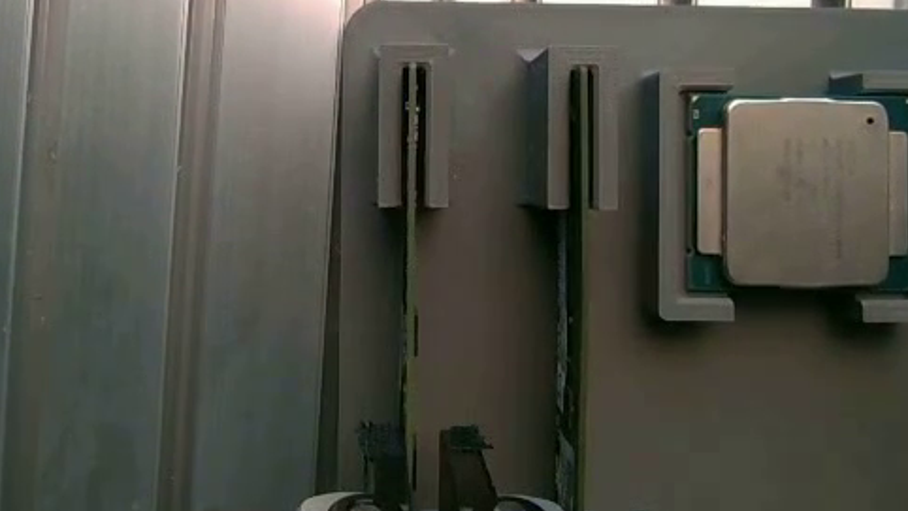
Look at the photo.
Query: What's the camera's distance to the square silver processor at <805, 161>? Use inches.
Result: 6.6 inches
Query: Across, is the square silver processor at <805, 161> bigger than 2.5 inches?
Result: no
